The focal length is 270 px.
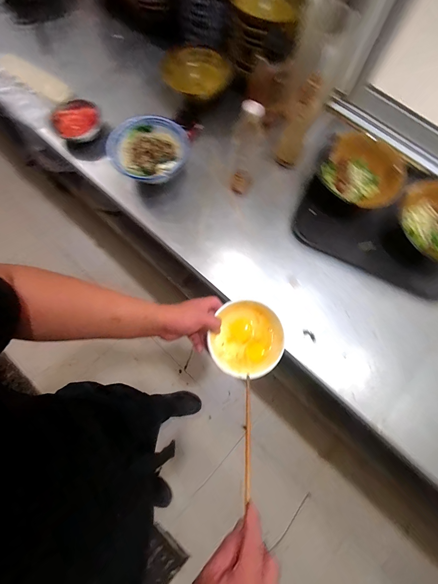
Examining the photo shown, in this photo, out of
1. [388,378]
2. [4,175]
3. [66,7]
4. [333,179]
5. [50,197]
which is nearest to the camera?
[388,378]

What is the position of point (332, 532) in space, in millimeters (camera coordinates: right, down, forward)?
(508, 1077, 1196)

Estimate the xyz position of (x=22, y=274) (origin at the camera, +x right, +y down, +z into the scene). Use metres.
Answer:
(-0.257, -0.023, 0.349)

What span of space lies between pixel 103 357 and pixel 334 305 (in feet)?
3.55

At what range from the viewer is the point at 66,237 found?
4.525 ft

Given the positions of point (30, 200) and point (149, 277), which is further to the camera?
point (30, 200)

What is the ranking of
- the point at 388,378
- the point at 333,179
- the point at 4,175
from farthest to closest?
the point at 4,175 → the point at 333,179 → the point at 388,378

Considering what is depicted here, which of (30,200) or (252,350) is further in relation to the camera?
(30,200)

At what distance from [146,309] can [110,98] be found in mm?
820

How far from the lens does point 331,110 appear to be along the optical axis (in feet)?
2.56

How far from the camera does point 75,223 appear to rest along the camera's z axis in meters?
1.41

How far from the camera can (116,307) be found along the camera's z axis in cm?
40.0

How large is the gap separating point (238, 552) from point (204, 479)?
1.09 meters

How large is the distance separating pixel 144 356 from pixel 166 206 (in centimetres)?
83.8

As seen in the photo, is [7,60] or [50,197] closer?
[7,60]

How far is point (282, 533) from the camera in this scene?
3.956 feet

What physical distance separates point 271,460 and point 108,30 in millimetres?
1785

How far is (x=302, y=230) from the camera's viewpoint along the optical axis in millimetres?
717

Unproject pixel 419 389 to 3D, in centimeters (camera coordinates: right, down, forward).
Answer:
(47.1, 22.9, 62.8)

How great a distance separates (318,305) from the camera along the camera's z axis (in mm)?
662

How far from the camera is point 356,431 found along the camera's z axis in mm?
1182

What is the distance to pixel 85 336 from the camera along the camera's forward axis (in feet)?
1.34

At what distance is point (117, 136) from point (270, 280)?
1.743ft
